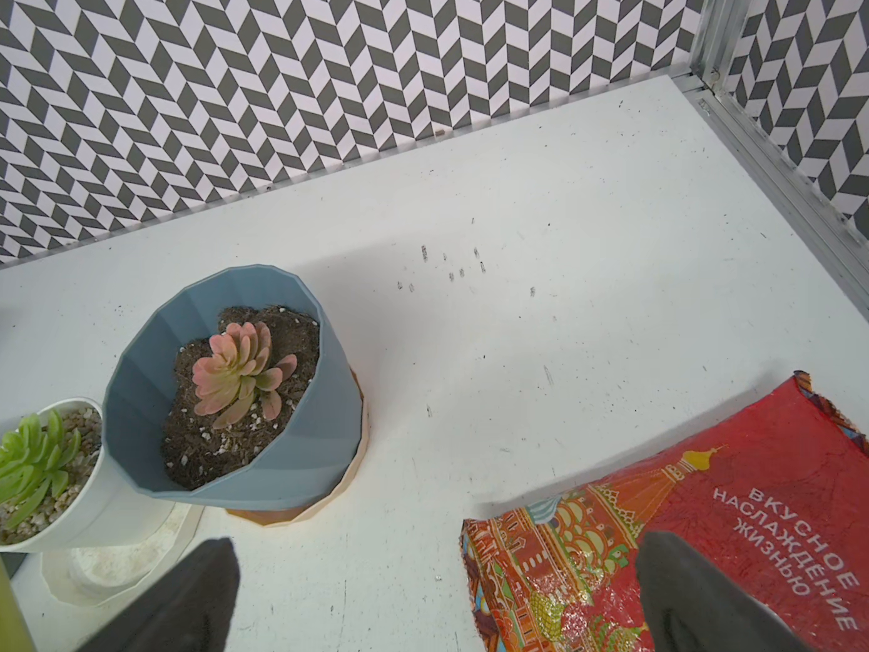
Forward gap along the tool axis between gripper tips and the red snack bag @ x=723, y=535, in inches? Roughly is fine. 3 inches.
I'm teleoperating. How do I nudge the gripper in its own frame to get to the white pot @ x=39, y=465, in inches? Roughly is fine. The fingertips will meet the white pot @ x=39, y=465 after a gripper-frame move of 9 inches to the left, 4 inches down and 5 inches forward.
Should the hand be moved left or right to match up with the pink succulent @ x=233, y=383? The pink succulent @ x=233, y=383? left.
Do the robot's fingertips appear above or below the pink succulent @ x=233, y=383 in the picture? The robot's fingertips appear below the pink succulent @ x=233, y=383 in the picture.
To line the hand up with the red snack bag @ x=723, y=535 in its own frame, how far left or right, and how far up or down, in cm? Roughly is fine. To line the gripper up with the red snack bag @ x=723, y=535 in its own frame, it should move 16 centimeters to the right and 10 centimeters down.
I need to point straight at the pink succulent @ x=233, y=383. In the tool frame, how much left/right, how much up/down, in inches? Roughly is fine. Shift 4 inches to the left and 2 inches down.
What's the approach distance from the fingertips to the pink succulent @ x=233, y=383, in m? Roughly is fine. Still 0.13 meters.
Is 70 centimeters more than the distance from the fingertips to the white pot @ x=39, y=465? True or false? true
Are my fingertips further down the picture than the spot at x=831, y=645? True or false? False.
